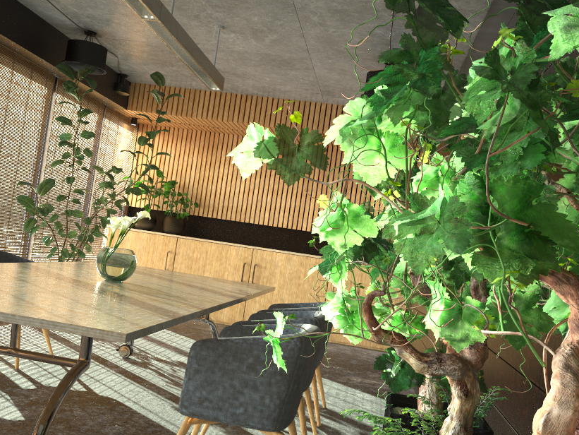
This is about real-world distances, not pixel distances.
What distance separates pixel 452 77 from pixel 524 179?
0.59 feet

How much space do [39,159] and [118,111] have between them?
7.59 feet

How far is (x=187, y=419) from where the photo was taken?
331 cm

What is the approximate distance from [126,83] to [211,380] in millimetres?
7192

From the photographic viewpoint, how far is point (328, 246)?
1518mm

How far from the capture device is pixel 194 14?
20.4 feet

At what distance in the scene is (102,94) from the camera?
8.72 m

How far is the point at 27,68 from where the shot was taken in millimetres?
7282

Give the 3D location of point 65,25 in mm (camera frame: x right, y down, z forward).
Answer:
(-2577, -2199, 7175)

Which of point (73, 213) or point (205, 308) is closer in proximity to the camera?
point (205, 308)

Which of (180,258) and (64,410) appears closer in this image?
(64,410)

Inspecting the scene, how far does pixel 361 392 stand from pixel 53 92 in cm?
528

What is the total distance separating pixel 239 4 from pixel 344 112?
360 cm

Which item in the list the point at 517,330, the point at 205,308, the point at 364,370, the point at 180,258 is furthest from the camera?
the point at 180,258

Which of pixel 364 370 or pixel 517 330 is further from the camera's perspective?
pixel 364 370

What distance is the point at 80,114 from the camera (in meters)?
7.46

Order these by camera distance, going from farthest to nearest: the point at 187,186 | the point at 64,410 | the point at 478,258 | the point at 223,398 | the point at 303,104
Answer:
1. the point at 187,186
2. the point at 303,104
3. the point at 64,410
4. the point at 223,398
5. the point at 478,258

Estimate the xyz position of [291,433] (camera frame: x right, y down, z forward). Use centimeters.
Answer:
(1, 126, 363)

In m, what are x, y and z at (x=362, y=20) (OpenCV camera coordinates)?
(0.67, -1.79, 5.76)

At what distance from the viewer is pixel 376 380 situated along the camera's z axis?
7.07 m

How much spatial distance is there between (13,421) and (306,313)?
2.10 metres

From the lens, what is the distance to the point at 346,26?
5.96 m

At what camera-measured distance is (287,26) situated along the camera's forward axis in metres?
6.18
